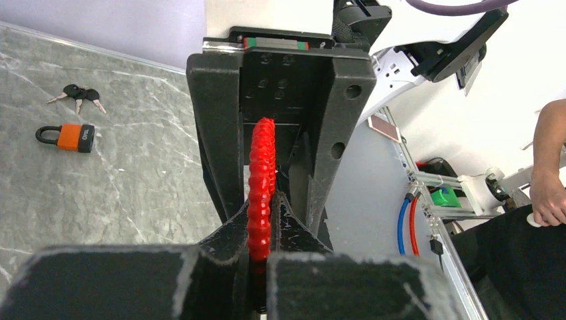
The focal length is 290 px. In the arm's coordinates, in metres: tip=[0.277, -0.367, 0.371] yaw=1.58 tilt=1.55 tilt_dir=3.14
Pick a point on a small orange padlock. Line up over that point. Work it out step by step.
Small orange padlock: pixel (75, 140)
Going straight down, the gripper lands at: (162, 311)
Offset right in the picture ≈ -0.189 m
Offset up in the picture ≈ 0.216 m
Picture right, in the arm's axes = (cos(yaw), sin(yaw)) = (cos(1.58), sin(1.58)) = (-0.009, 1.000)
Picture up, in the arm's axes = (-sin(yaw), cos(yaw)) = (-1.000, -0.009)
Move = offset right × picture right + offset up × picture up = -0.189 × (-0.009, 1.000) + 0.216 × (-1.000, -0.009) = (-0.214, -0.191) m
Target = tip + move = (0.277, -0.367) + (-0.214, -0.191) = (0.063, -0.558) m
Length of the move = √((-0.214)² + (-0.191)²) = 0.287 m
Lined up to begin with (within 0.02 m)? 0.287 ≥ 0.02, so no
